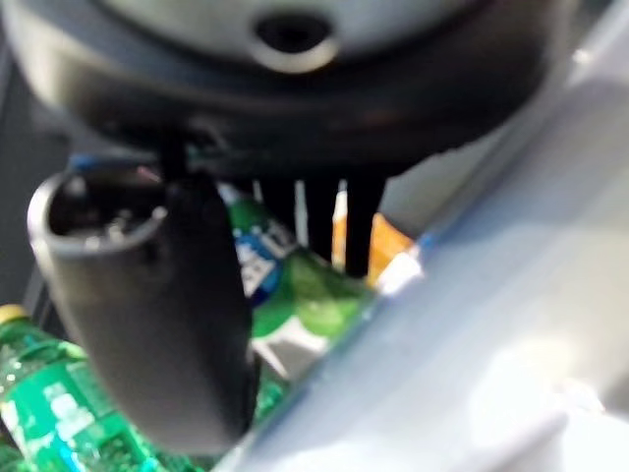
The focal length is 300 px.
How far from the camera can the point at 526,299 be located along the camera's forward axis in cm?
6.8

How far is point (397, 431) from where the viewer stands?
0.072m

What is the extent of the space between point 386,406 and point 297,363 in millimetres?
25

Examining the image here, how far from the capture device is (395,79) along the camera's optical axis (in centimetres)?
5.1

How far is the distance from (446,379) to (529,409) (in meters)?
0.023

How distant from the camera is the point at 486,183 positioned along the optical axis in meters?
0.079

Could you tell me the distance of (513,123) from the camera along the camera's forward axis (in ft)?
0.261

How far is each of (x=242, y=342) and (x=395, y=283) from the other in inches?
1.66

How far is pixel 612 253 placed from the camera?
0.204 feet

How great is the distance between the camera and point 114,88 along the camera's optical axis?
48 millimetres

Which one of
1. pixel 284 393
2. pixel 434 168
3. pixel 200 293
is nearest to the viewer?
pixel 200 293

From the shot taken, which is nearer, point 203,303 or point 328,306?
point 203,303

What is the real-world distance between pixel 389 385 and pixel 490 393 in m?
0.023

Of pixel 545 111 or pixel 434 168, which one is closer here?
pixel 545 111

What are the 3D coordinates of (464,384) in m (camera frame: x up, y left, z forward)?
(-0.032, -0.035, 0.069)

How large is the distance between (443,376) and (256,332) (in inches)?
1.94

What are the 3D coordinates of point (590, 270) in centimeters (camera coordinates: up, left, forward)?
(-0.5, -5.9, 6.4)

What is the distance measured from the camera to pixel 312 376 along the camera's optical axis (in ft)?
0.263

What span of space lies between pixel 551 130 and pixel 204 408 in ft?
0.353

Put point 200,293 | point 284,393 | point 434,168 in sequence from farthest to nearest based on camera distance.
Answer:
point 434,168 > point 284,393 > point 200,293

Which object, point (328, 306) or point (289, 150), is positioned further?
point (328, 306)

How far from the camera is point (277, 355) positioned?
0.083 meters

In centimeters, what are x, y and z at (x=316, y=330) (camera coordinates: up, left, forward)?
(-2.3, -0.1, 8.1)
